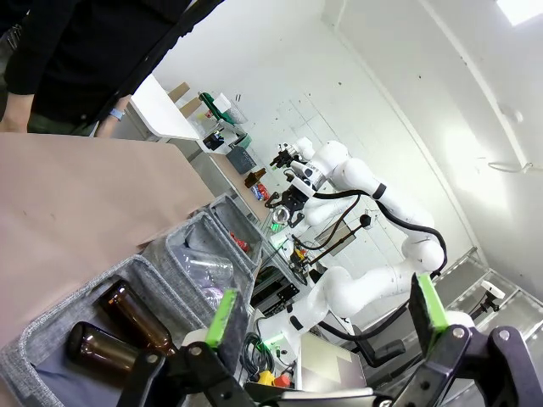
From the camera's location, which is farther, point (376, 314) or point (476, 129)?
point (376, 314)

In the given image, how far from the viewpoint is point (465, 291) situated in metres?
3.163

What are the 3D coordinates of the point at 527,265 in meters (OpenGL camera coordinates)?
(2.729, -0.616, -2.424)

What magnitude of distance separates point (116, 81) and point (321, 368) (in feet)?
3.911

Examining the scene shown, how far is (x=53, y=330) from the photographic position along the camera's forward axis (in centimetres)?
27.7

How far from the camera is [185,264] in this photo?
674 millimetres

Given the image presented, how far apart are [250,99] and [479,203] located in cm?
278.7

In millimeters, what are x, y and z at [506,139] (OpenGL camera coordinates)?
(1899, 558, -1934)

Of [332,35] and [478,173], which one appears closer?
[478,173]

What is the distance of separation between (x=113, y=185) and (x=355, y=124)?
10.034 ft

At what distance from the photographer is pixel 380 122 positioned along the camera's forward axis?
128.00 inches

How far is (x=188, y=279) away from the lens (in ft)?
1.602

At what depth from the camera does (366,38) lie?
2843 mm

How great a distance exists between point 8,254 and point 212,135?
74.31 inches

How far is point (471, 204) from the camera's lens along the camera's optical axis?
302.9cm

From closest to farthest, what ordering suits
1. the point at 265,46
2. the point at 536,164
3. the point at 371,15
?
the point at 536,164, the point at 371,15, the point at 265,46

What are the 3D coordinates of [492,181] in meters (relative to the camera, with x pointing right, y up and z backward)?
(2.127, 0.254, -2.422)

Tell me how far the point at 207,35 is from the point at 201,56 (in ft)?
0.801

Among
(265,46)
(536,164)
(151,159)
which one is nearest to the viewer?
(151,159)

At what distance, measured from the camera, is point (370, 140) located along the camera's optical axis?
328.3cm

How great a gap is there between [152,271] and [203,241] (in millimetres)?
331

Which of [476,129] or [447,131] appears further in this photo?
[447,131]

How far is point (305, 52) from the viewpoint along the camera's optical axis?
313.5 centimetres
